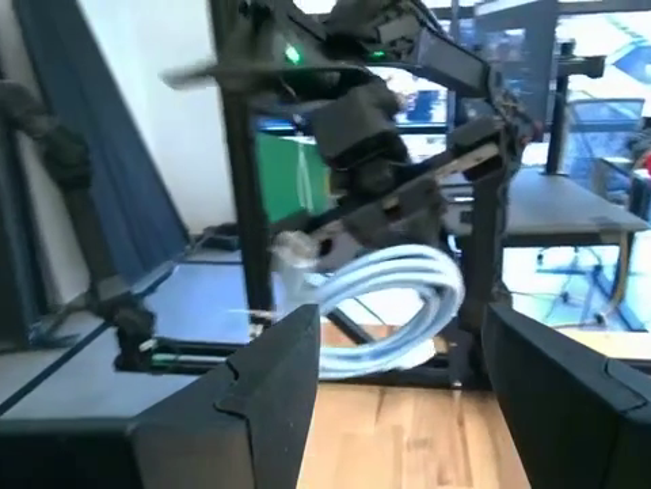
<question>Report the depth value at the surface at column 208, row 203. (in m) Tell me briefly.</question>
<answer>Depth: 3.68 meters.</answer>
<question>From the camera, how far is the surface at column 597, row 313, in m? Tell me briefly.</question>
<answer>That's 2.39 meters.</answer>
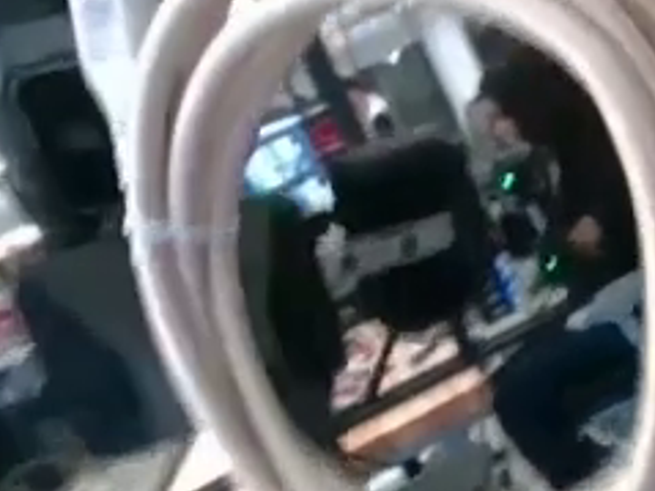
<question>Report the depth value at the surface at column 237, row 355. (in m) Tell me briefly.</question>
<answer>Depth: 0.20 meters.</answer>
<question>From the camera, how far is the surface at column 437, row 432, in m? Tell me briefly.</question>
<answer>That's 1.78 meters.</answer>
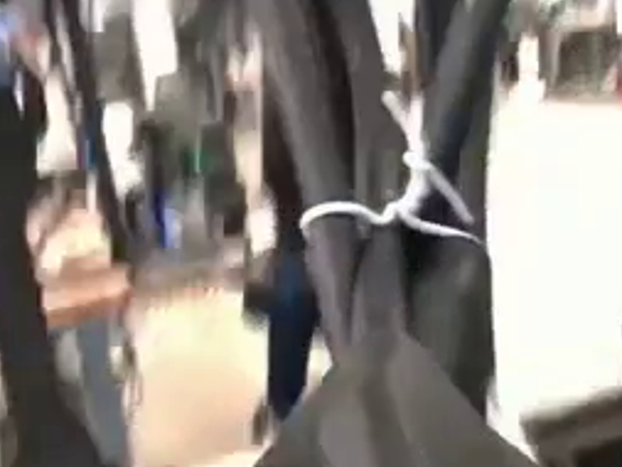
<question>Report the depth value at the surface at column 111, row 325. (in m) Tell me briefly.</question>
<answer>Depth: 1.69 meters.</answer>
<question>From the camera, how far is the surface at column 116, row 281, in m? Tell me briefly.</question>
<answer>That's 1.71 meters.</answer>
